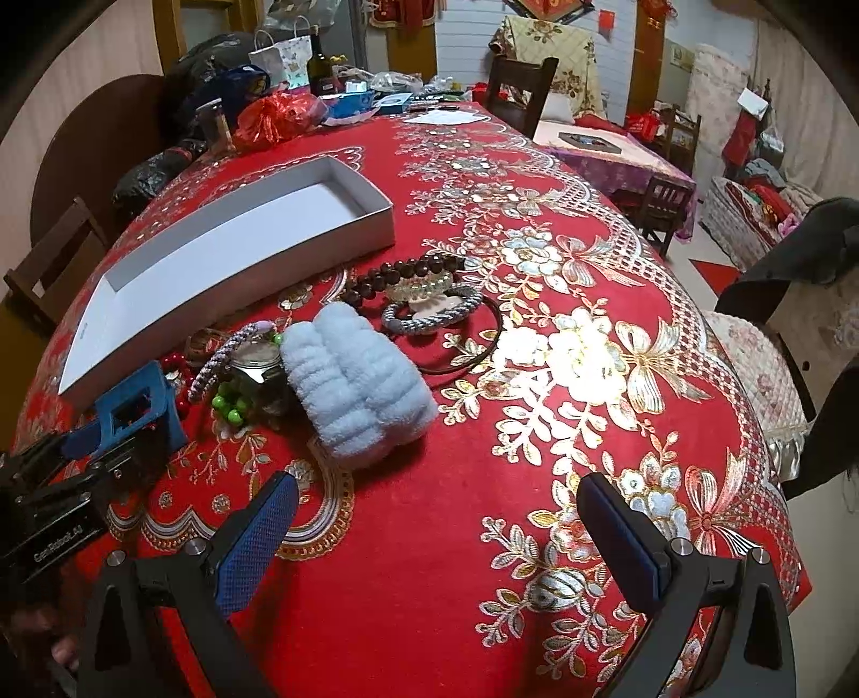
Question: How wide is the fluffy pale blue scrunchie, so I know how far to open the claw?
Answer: ~48 millimetres

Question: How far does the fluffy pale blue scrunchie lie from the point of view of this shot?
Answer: ~130 millimetres

